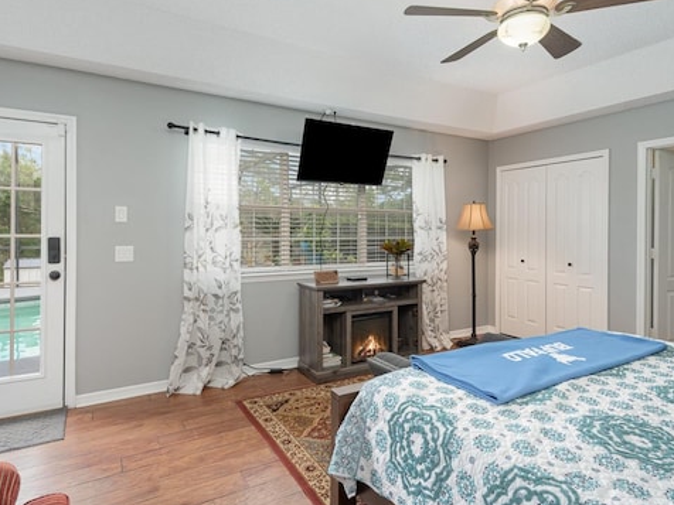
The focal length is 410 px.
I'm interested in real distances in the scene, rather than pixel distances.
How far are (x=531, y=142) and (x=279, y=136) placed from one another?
289 cm

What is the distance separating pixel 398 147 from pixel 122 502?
384cm

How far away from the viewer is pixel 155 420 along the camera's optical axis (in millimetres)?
2895

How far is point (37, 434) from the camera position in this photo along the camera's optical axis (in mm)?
2667

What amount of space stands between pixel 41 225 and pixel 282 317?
6.75ft

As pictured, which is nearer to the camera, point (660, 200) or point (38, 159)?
point (38, 159)

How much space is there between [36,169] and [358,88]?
267 cm

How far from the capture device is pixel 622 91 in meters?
3.50

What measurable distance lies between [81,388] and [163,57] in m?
2.54

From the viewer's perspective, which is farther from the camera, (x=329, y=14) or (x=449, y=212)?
(x=449, y=212)

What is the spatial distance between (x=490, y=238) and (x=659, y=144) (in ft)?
6.50

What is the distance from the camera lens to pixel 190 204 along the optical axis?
11.1 feet

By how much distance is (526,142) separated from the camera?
4.69 m

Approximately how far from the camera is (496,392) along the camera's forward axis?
58.5 inches

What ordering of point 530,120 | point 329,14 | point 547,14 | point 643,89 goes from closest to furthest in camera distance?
1. point 547,14
2. point 329,14
3. point 643,89
4. point 530,120

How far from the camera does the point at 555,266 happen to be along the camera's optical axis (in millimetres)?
4441

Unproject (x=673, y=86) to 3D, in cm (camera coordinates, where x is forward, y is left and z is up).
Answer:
(321, -270, 133)

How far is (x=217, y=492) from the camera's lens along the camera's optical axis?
2121 millimetres

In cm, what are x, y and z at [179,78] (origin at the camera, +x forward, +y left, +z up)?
(308, 121, 134)

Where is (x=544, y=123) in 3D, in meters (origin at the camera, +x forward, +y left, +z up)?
(4.27, -2.20, 1.37)

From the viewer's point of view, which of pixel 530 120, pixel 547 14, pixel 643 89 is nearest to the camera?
pixel 547 14

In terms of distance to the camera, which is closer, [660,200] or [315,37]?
[315,37]

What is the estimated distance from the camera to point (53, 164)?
296cm
